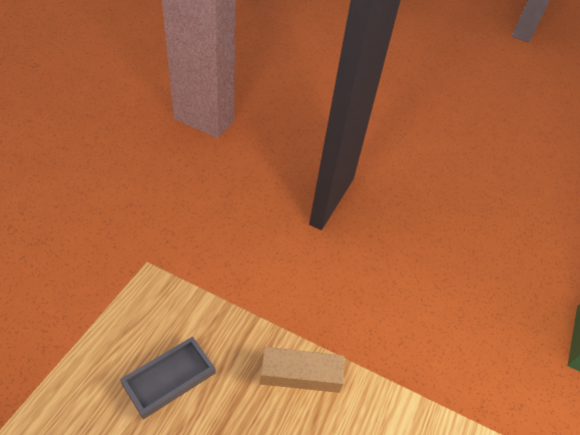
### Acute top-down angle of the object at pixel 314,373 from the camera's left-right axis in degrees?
5 degrees

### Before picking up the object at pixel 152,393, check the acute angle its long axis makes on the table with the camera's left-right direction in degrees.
37 degrees

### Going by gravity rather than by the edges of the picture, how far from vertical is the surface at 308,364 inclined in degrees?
90 degrees

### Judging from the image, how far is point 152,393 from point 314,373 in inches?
8.3 in

